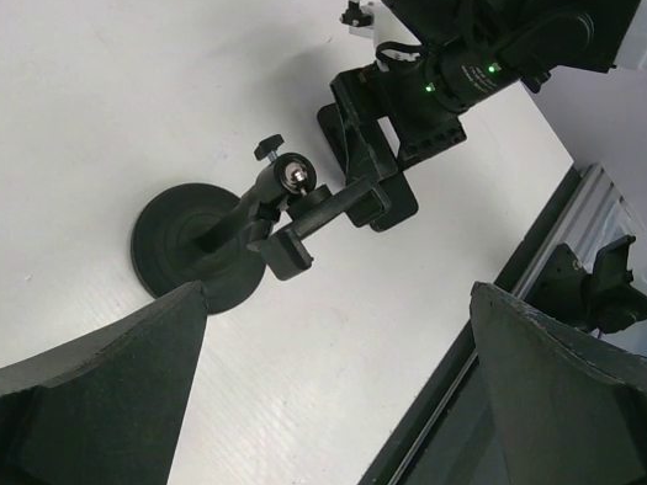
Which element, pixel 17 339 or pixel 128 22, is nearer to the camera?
pixel 17 339

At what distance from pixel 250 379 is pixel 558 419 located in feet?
1.120

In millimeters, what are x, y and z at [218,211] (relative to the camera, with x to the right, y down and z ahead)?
(-88, -27, 412)

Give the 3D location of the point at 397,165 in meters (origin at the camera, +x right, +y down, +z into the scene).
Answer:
(0.069, -0.072, 0.447)

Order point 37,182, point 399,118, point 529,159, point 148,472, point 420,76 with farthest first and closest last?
point 529,159 → point 399,118 → point 420,76 → point 37,182 → point 148,472

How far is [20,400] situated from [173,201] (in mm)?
342

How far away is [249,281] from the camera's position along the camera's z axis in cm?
41.1

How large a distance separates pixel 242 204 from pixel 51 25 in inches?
9.57

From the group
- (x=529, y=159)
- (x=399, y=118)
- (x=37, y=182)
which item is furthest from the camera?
(x=529, y=159)

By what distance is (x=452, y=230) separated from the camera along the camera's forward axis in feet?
1.854

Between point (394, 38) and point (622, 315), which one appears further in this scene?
point (622, 315)

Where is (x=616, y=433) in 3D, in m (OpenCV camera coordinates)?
(0.043, 0.028, 0.069)

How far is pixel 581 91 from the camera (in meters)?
0.720

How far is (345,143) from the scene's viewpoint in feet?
1.512

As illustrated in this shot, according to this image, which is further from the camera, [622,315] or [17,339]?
[622,315]

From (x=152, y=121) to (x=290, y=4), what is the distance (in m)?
0.222

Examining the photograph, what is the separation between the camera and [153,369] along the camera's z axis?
0.111m

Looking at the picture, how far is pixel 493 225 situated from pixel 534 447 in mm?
537

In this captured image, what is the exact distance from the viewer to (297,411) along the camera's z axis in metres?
0.416

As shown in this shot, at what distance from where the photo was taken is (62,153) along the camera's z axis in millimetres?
375

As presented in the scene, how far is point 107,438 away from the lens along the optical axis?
3.58 inches

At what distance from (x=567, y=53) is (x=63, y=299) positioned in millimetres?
383

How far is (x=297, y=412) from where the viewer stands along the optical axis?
416 mm
